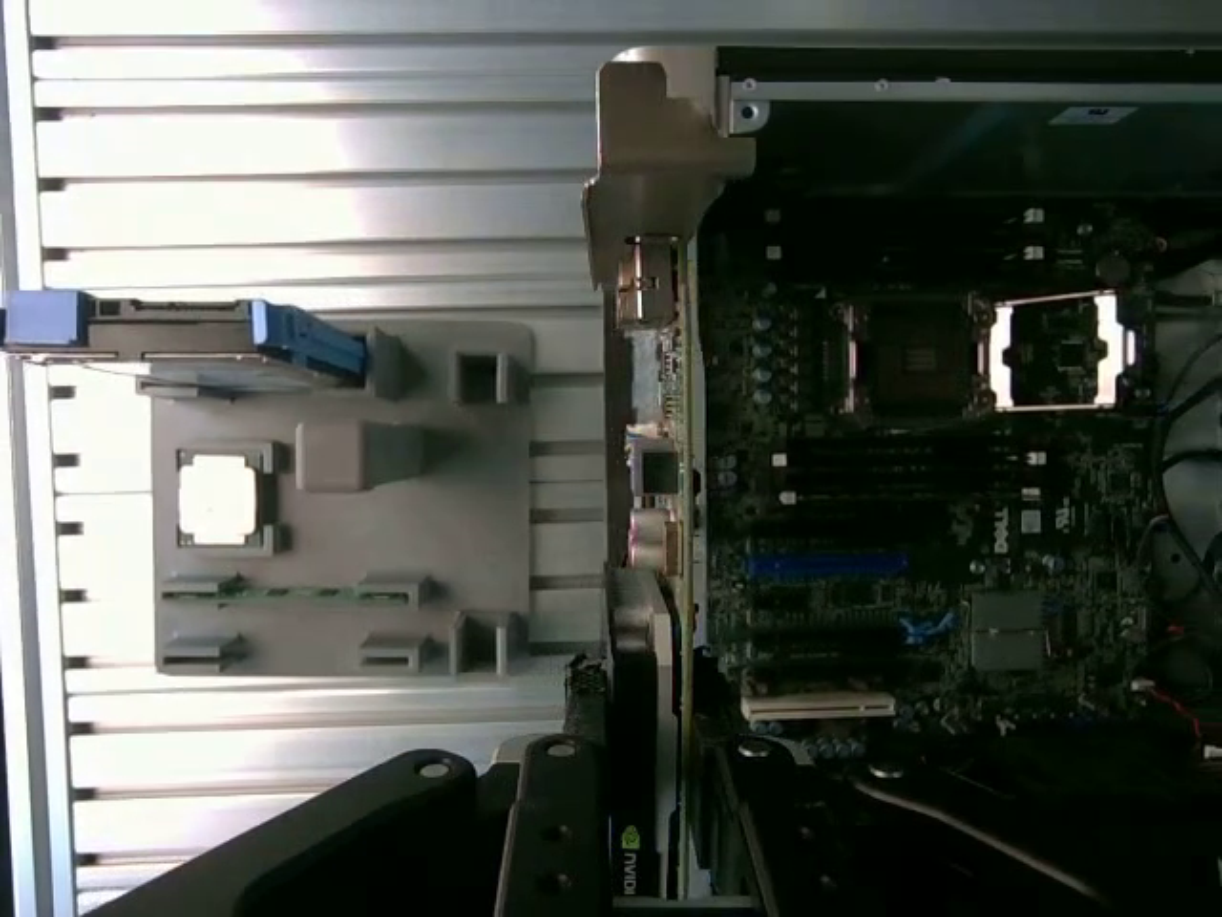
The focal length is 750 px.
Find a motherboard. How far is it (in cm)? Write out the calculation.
Location: (930, 402)
Edge pixels: (930, 203), (930, 730)
Size in the image = 730 - 203 = 527 px
Actual size ~ 30.4 cm
Depth = focal length * actual size / size in the image = 750 * 30.4 / 527 = 43.3 cm
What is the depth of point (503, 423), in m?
0.44
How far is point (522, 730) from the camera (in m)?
0.45
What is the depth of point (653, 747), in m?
0.13
